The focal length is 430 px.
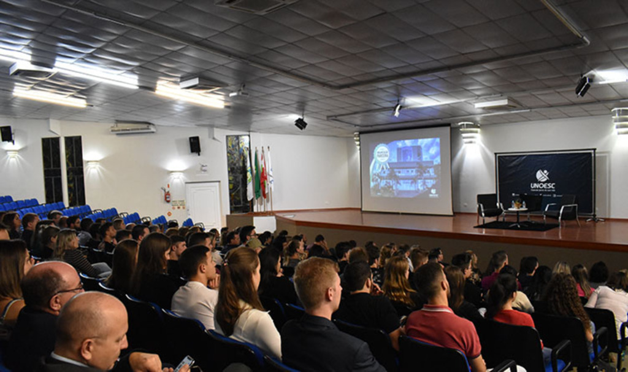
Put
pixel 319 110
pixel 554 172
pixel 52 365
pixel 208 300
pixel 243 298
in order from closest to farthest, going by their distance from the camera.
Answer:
1. pixel 52 365
2. pixel 243 298
3. pixel 208 300
4. pixel 319 110
5. pixel 554 172

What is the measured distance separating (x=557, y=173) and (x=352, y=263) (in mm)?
13106

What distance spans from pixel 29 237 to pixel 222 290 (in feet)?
18.8

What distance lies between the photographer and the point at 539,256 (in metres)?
8.66

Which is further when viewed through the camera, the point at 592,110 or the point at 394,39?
the point at 592,110

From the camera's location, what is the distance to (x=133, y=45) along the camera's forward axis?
5.98 metres

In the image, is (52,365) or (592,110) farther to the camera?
(592,110)

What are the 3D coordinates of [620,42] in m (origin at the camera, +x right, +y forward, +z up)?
(4.28, 5.98, 2.01)

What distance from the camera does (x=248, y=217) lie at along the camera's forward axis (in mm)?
15477

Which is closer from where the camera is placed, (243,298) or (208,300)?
(243,298)

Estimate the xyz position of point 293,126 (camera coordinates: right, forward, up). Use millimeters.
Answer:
(-729, 15195, 2099)

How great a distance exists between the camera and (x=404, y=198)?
15.8m

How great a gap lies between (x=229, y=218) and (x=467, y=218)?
8.26 m

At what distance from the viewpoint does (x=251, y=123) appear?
1409cm

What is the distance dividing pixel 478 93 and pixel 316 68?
4.34 metres

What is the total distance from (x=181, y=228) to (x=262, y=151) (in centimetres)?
924

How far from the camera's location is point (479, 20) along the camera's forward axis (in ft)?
17.0

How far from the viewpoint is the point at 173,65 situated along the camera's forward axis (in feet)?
22.8

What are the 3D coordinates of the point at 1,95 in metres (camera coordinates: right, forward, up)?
(-7.00, 9.60, 2.03)

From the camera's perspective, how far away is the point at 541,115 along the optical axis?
1314 cm

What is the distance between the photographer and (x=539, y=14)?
5.01 m

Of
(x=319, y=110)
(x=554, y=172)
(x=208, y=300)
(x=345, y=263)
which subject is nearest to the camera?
(x=208, y=300)

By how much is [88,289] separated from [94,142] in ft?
36.7
